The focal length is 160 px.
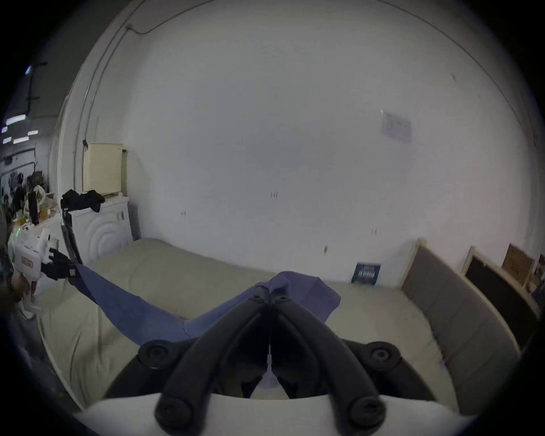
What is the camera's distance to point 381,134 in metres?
0.685

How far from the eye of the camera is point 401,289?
0.745 m

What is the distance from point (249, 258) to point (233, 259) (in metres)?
0.114

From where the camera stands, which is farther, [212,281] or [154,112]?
[154,112]

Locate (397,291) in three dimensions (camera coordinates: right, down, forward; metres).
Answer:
(0.774, 0.451, 0.738)

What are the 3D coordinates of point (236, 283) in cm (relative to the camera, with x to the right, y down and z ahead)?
(-19.5, 34.8, 80.2)

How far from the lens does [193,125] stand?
2.867 ft

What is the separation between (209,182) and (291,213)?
0.542 m

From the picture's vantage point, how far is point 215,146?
88.1cm

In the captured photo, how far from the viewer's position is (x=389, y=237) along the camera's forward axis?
2.635 ft

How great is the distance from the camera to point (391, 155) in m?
0.699

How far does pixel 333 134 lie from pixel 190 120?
2.991 ft

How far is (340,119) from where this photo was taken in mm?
716

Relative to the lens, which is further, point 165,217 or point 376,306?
point 165,217

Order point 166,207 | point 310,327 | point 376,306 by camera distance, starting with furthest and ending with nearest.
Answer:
1. point 166,207
2. point 376,306
3. point 310,327

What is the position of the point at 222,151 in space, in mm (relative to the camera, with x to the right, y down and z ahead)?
(-297, -398, 882)

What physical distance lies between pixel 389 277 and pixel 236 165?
1.210 m

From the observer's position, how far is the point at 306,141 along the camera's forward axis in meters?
0.783

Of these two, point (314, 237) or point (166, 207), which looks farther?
point (166, 207)

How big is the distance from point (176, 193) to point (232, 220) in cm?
47.9

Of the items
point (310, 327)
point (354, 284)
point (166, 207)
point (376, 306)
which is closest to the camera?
point (310, 327)

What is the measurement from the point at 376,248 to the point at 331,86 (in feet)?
3.248

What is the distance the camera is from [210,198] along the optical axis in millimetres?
965
